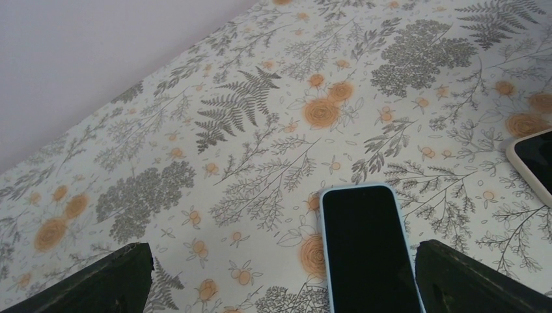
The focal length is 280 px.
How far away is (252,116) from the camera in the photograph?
37.4 centimetres

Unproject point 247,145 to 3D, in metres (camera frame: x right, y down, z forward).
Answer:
(-0.037, -0.012, 0.352)

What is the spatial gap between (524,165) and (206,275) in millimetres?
333

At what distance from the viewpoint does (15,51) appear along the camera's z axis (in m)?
0.343

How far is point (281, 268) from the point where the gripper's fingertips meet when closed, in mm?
193

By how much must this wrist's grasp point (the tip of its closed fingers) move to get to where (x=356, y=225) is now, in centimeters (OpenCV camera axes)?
(7.4, 3.2, 17.4)

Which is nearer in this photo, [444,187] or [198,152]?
[444,187]

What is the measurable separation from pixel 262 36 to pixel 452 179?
340mm

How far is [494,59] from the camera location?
1.141 ft

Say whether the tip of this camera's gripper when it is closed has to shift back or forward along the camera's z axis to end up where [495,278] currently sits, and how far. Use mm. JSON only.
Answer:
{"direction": "back", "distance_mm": 32}

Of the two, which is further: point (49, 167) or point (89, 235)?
point (49, 167)

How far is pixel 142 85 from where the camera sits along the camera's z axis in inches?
17.66

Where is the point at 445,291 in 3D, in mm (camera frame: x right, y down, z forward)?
(47, 38, 78)

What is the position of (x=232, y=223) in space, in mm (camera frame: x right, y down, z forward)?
(-49, 73, 305)

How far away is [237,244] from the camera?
292 mm

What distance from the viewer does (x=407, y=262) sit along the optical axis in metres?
0.246

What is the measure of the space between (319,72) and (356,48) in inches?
2.61

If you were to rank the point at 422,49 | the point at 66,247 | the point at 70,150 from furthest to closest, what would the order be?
the point at 70,150
the point at 422,49
the point at 66,247

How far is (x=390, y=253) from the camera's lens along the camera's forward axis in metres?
0.252

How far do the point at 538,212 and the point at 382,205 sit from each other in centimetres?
13.8

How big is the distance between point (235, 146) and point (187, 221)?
0.106 m

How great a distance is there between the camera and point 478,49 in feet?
1.181

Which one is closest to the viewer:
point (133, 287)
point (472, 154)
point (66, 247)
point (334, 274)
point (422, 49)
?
point (133, 287)

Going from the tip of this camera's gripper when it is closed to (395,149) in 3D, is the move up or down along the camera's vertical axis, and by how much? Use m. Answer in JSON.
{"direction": "up", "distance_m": 0.041}

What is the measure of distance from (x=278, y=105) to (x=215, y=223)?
0.560 ft

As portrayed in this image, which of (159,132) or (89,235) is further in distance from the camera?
(159,132)

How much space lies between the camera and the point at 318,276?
264mm
